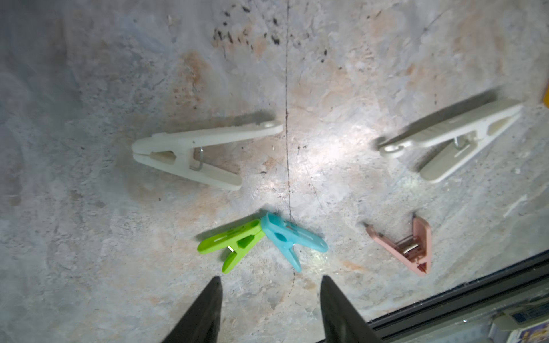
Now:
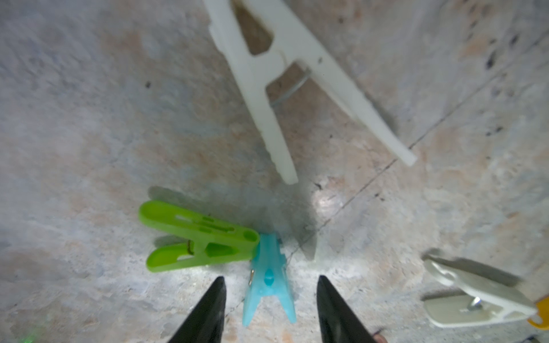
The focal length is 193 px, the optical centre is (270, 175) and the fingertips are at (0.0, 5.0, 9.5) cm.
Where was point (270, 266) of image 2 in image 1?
[276, 232]
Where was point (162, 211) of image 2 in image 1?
[208, 242]
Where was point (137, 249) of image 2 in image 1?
[217, 268]
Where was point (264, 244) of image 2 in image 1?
[263, 223]
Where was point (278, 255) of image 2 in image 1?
[275, 223]
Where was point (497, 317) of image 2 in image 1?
[481, 139]
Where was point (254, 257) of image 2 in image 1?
[264, 233]
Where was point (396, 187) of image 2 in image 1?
[304, 134]
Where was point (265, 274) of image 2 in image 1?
[277, 237]
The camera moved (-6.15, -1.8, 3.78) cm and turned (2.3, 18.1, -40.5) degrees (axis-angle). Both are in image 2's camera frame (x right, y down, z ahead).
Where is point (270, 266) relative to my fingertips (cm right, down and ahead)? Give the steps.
In image 1: (276, 232)
Lens distortion: small
Corrected for the turn = (276, 232) rotated by (-2.3, -18.1, 40.5) degrees = (173, 212)
Shift in x = 173 - 270 = -97 px
Pixels from centre = 173 - 270 = -97 px
Depth = (focal length * move right - pixels from centre * move ahead) / shift = (193 * (-6.15) - (-97) * 3.78) / (-97) = (-1186.95 - (-366.66)) / (-97) = -820.29 / (-97) = 8.5 cm
Right of the camera: about 0.0 cm
Down from the camera: about 3.8 cm
From the fingertips = (right, down, depth) - fingertips = (0.0, 3.8, 8.5) - (0.0, 5.0, 9.5) = (0.0, -1.2, -1.0) cm
Between the fingers? maybe
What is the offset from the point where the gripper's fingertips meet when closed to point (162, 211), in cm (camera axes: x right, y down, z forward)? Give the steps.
In image 1: (208, 242)
Lens distortion: small
Corrected for the turn = (208, 242) rotated by (-2.3, -18.1, 40.5) degrees = (93, 172)
Shift in x = 93 - 162 = -69 px
Pixels from centre = 93 - 270 = -177 px
Depth = (focal length * move right - pixels from centre * move ahead) / shift = (193 * (-6.15) - (-177) * 3.78) / (-69) = (-1186.95 - (-669.06)) / (-69) = -517.89 / (-69) = 7.5 cm
Right of the camera = (x - centre x) * depth / focal length = (162 - 270) * 7.5 / 193 = -4.2 cm
Down from the camera = (y - centre y) * depth / focal length = (211 - 175) * 7.5 / 193 = 1.4 cm
From the fingertips = (right, down, depth) - fingertips = (-4.2, 1.4, 7.5) - (0.0, 5.0, 9.5) = (-4.2, -3.6, -2.0) cm
Between the fingers? no
